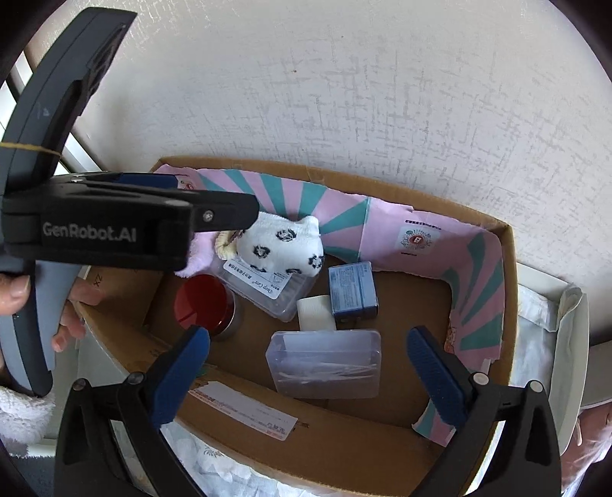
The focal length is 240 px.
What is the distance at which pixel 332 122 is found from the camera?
0.157 meters

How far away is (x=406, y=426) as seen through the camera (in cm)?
16.9

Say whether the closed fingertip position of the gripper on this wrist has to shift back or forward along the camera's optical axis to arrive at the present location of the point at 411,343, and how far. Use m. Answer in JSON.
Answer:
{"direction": "back", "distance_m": 0.030}

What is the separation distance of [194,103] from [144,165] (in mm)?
197

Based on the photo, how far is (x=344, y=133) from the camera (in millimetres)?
163

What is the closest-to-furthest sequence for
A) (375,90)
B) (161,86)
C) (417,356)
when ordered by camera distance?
(417,356)
(375,90)
(161,86)

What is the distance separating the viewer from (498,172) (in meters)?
0.127

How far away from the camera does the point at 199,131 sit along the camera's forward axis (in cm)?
20.4

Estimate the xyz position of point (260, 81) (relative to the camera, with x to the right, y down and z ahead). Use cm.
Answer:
(-3.4, -13.5, 13.8)

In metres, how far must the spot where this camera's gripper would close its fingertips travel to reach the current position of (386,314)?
0.121

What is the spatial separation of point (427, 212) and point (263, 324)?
0.609 ft

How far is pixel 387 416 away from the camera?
178 millimetres

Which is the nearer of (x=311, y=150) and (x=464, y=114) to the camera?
(x=464, y=114)

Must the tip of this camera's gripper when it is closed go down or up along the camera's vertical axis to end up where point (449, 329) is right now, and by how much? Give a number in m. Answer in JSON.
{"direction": "down", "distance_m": 0.032}

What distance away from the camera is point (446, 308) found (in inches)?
8.27

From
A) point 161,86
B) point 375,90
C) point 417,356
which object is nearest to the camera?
point 417,356

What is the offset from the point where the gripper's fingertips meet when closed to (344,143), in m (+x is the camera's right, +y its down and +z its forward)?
(0.030, -0.131, 0.042)

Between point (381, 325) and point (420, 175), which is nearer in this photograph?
point (420, 175)

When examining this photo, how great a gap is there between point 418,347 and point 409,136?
0.462 feet

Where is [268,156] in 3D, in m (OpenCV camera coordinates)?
(-0.037, -0.102, 0.214)

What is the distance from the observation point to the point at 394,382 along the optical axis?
192 mm

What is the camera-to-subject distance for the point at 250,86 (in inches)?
5.67

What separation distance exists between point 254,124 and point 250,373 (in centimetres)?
23.7

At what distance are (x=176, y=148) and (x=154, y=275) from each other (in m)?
0.175

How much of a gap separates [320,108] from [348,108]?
0.070 ft

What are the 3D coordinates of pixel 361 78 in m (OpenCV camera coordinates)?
(0.036, -0.117, 0.116)

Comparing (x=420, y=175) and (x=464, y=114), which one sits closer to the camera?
(x=464, y=114)
